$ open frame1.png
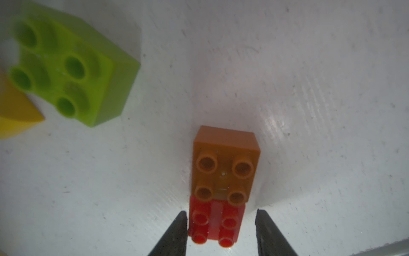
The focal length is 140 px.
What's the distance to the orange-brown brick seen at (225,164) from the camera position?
About 6.9 cm.

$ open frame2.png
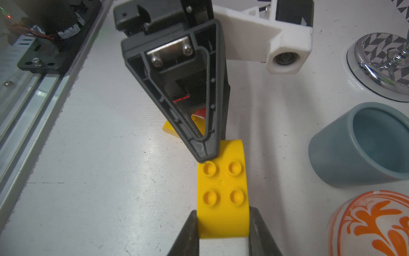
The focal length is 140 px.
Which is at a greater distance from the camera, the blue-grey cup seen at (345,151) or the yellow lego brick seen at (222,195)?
The blue-grey cup.

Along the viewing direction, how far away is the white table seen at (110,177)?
About 18.3 cm.

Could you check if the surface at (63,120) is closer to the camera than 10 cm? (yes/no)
No.

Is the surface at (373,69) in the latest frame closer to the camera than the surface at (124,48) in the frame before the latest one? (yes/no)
No.

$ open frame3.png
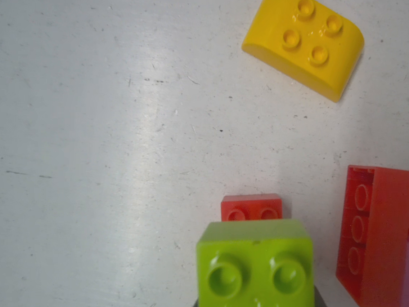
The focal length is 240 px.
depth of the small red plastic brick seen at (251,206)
About 11.9 cm.

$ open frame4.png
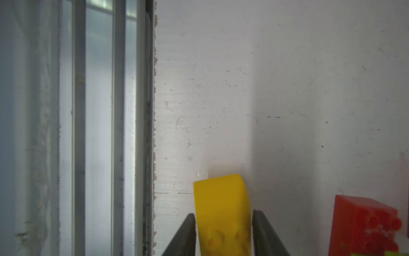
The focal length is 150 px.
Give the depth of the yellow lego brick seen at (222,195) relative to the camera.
About 8.8 cm.

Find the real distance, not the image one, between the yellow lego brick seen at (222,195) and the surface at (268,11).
About 13.6 cm.

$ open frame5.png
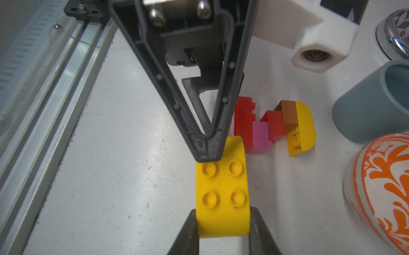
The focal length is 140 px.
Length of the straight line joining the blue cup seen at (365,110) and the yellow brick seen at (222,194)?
About 20.7 cm.

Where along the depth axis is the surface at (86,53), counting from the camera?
About 23.4 cm.

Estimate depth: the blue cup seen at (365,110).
About 17.4 cm.

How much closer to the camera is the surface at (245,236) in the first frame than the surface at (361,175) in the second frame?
2.7 cm.

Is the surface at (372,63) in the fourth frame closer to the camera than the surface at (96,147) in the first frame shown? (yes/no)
No.

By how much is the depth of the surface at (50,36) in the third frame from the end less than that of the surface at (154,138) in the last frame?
4.6 cm.

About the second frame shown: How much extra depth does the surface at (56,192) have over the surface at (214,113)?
About 8.0 cm.

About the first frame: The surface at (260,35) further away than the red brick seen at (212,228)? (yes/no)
No.

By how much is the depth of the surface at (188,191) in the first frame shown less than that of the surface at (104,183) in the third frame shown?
4.7 cm.

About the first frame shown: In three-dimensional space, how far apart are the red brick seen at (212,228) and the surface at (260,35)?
About 9.9 cm.

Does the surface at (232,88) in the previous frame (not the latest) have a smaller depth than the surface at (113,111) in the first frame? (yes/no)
No.

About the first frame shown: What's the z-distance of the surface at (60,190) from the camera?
About 10.6 cm.

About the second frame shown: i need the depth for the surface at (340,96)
About 25.0 cm.

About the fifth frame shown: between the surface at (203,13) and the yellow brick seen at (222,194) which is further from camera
The yellow brick seen at (222,194).

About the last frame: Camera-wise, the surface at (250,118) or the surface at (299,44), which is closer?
The surface at (299,44).

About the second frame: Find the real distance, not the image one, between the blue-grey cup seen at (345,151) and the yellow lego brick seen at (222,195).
About 13.9 cm.

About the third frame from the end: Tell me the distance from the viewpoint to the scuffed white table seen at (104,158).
About 14.8 cm.

